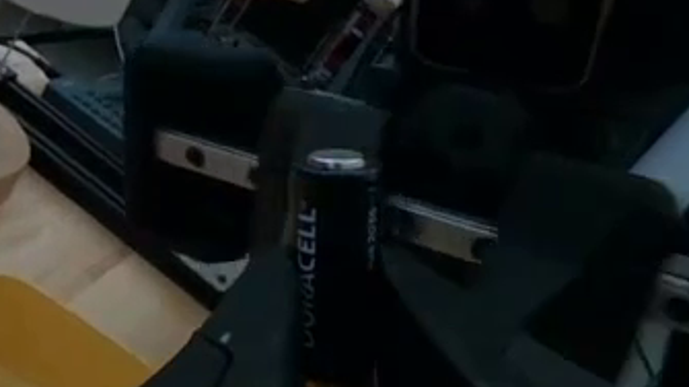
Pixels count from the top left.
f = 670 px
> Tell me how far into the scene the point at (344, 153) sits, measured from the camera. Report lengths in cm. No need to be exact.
10
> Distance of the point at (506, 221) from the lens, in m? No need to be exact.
0.14
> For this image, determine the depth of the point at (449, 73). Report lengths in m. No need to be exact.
0.17
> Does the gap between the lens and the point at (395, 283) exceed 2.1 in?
yes
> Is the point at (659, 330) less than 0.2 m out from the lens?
yes
